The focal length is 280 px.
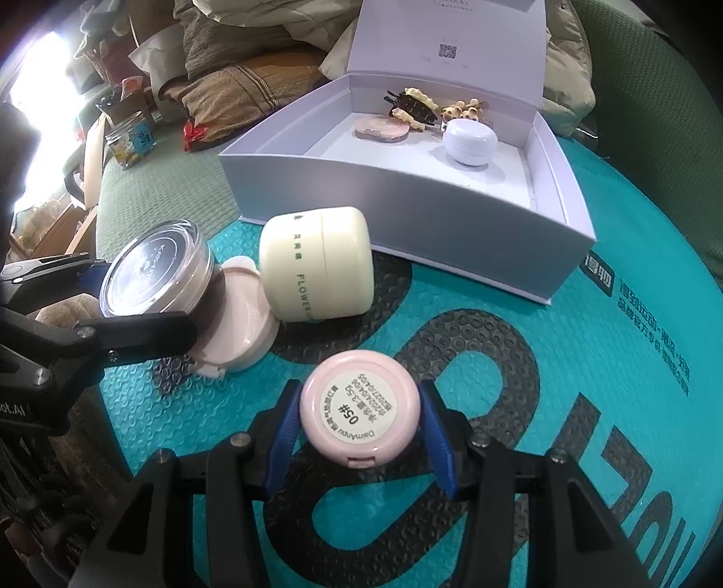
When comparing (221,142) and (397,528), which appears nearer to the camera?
(397,528)

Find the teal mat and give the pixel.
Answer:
[565, 362]

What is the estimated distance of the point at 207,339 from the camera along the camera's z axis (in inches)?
4.69

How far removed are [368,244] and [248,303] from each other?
65 millimetres

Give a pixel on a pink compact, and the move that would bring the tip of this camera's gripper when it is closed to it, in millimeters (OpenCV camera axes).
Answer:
(235, 317), offset (-61, -34, -4)

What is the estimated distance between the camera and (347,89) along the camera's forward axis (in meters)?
0.239

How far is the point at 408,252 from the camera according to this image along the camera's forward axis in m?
0.155

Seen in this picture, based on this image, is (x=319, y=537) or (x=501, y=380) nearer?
(x=319, y=537)

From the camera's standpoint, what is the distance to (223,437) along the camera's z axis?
0.381 feet

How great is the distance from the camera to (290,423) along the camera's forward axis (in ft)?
0.300

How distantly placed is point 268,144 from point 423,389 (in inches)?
7.61

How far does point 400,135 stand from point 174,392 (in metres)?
0.270

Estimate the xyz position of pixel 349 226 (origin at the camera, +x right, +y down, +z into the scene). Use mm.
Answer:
(-4, -35, 109)

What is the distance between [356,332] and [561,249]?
11.4cm

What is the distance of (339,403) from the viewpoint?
0.327 ft

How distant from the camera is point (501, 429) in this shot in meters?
0.116

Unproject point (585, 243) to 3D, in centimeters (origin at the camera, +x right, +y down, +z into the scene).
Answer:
(10.8, -3.3, 9.6)

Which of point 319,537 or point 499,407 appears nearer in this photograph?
point 319,537

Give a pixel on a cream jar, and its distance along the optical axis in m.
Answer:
[316, 267], 0.108 m

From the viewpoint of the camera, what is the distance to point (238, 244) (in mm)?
173

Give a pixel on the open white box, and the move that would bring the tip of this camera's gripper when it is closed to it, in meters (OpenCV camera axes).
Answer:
(407, 213), offset (0.023, -0.086, 0.001)
